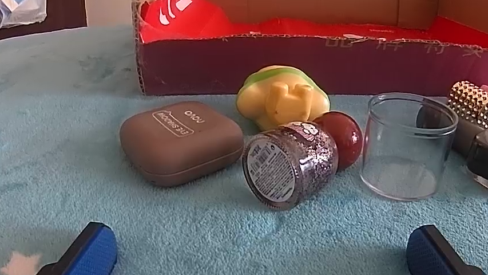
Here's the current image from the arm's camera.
<question>Does the part of the cardboard box at <378, 6> lie within pixel columns width / 2 to width?</question>
<answer>yes</answer>
<question>With the least rotation, the arm should get the cardboard box at <378, 6> off the edge of the image. Should the camera yaw left or right?</question>
<answer>left</answer>
